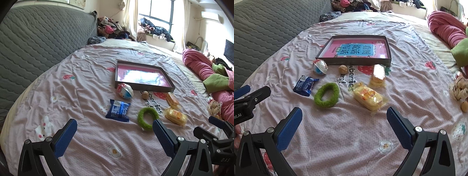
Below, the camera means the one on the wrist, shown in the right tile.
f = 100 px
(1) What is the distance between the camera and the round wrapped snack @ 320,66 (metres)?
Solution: Maybe 0.343 metres.
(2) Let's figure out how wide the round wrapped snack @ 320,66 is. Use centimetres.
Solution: Maybe 5.3 centimetres.
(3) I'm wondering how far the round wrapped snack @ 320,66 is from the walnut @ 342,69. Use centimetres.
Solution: That's roughly 7.8 centimetres.
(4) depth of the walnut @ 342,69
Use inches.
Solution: Looks like 13.6 inches.
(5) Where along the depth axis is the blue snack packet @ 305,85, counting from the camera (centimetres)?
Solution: Roughly 30.1 centimetres from the viewpoint.
